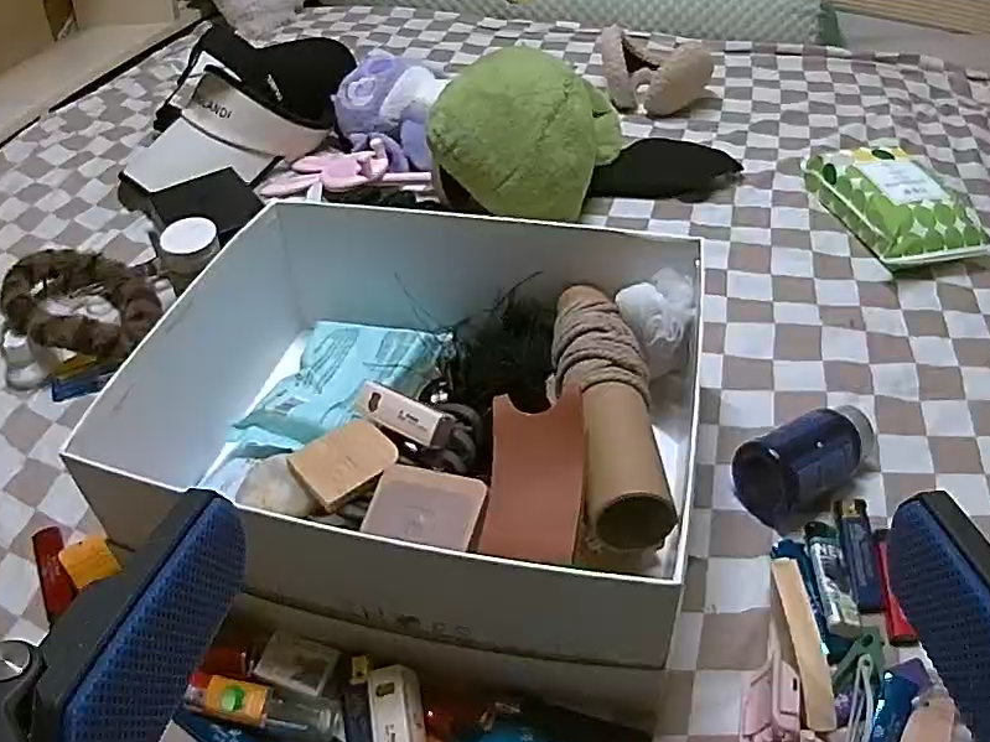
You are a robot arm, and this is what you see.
From the viewpoint of this photo, the cardboard tube @ (x=627, y=501) is 14.3 in away.
The distance from the camera to the white box comes out to 12.2 in.
The cardboard tube @ (x=627, y=501) is approximately 1.5 in in width.
The segment joining the cardboard tube @ (x=627, y=501) and the white box @ (x=565, y=629) has a length of 3.0 in.
